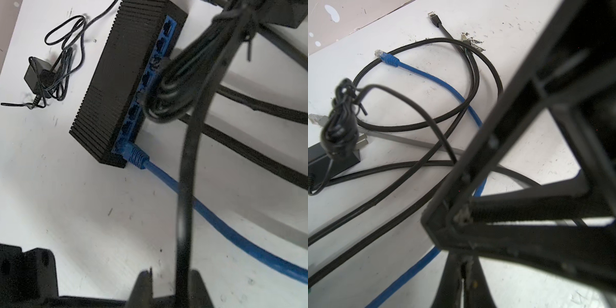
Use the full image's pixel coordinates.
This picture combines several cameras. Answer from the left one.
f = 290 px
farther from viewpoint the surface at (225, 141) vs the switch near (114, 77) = switch near (114, 77)
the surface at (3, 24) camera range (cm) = 61.1
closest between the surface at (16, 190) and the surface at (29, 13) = surface at (16, 190)
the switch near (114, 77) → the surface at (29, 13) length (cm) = 37.0
